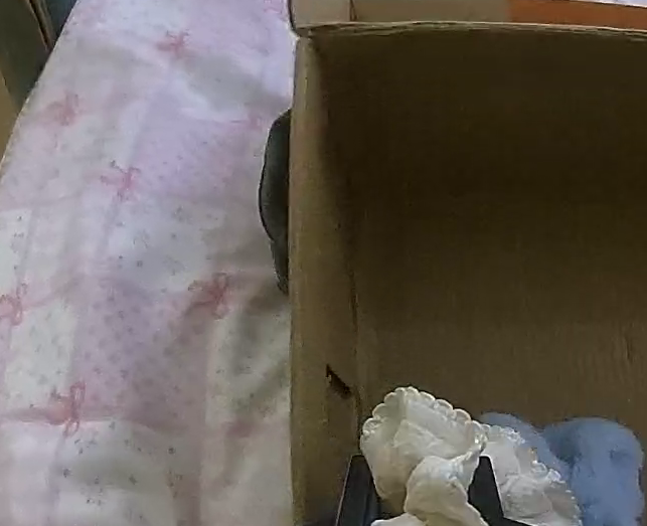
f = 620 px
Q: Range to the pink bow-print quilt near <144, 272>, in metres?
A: 0.287
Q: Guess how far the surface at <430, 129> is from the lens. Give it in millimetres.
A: 192
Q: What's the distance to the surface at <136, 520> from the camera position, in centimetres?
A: 21.8
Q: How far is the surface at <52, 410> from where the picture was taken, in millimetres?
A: 245
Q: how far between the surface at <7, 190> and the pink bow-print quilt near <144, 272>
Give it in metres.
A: 0.133
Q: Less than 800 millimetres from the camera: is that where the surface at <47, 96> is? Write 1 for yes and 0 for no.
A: 1
